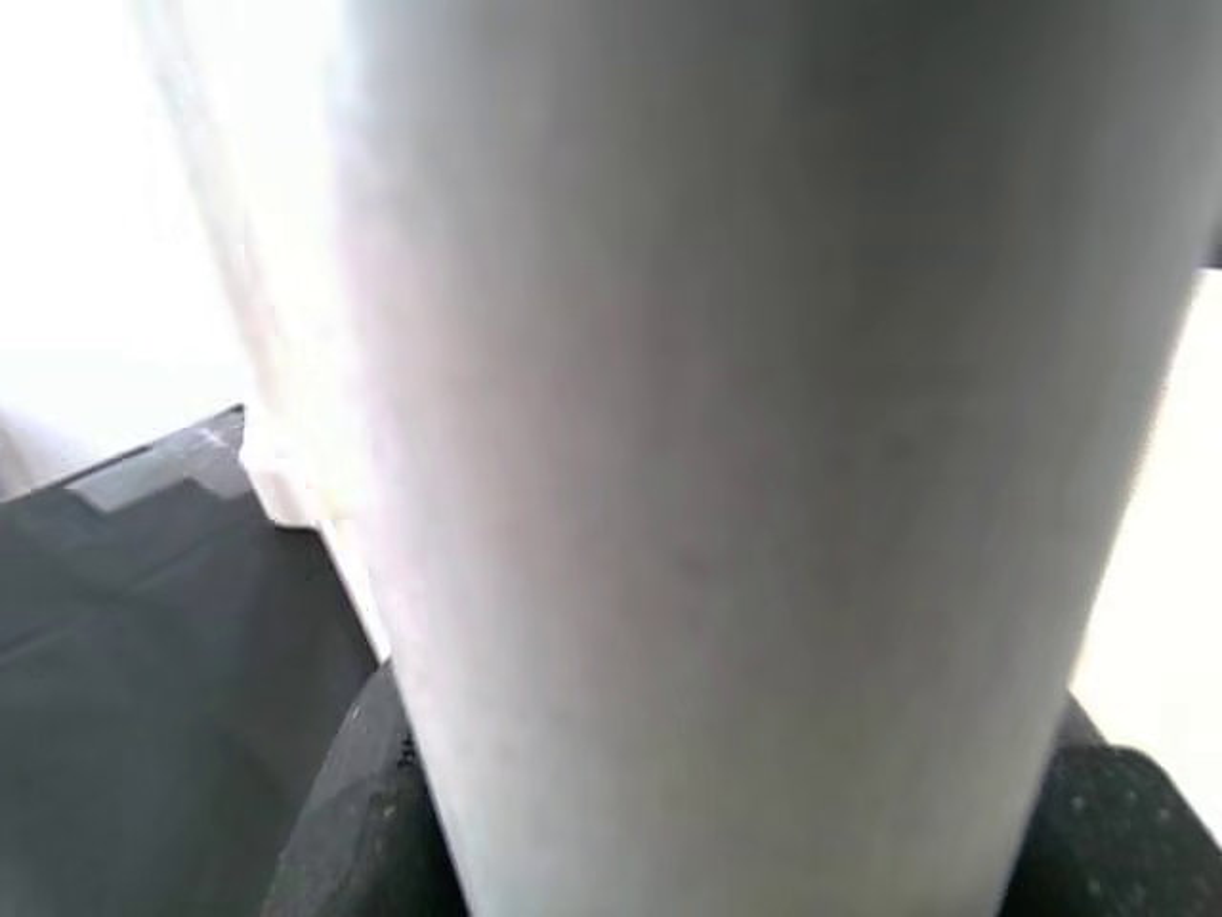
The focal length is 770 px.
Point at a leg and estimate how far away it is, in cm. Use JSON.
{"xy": [764, 461], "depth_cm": 4.4}
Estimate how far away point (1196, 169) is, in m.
0.041
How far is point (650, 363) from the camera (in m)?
0.042
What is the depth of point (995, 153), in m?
0.038
